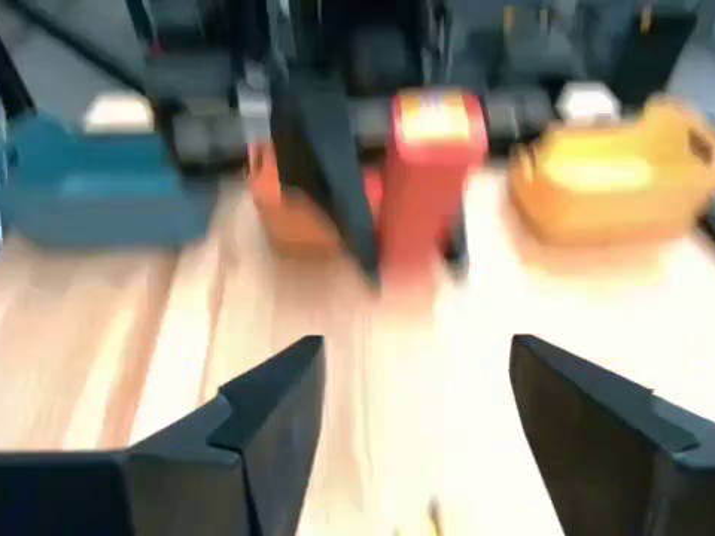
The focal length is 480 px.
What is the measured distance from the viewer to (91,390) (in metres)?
0.371

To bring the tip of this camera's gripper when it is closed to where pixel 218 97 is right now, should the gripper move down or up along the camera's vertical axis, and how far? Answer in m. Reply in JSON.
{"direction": "up", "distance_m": 0.086}

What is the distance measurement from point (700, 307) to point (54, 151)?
0.658 metres

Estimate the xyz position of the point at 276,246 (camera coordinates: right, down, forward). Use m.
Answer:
(-0.080, -0.021, 0.482)

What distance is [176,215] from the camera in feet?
1.461

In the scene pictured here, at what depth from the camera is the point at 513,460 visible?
12.92 inches

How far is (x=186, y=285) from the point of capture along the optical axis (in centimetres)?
44.6

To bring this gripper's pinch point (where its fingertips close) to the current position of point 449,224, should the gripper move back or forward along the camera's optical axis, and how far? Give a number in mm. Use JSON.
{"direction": "forward", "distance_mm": 44}

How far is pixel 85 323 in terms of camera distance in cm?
41.5

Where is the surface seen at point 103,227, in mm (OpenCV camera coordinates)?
(-233, -38, 451)

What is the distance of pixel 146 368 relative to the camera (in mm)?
384

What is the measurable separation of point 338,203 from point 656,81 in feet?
8.358

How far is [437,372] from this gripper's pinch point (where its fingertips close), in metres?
0.281

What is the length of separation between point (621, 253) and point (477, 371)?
213 mm

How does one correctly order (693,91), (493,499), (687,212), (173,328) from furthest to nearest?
(693,91) → (687,212) → (173,328) → (493,499)

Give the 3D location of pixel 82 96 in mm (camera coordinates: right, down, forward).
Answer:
(-1350, -847, 2410)

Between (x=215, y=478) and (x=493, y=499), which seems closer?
(x=215, y=478)

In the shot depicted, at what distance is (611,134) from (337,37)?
456 mm

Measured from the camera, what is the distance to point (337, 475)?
1.064 ft

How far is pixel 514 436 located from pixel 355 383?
0.123 metres

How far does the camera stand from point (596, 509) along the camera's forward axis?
0.234 ft

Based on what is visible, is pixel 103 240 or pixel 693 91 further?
pixel 693 91

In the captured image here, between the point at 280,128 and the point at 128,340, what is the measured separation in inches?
11.29

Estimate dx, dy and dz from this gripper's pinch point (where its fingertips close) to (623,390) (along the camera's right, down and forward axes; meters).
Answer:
(0.028, 0.000, -0.034)

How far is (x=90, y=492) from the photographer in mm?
36

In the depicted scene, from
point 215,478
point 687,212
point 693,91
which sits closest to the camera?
point 215,478

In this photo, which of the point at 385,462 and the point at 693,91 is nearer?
the point at 385,462
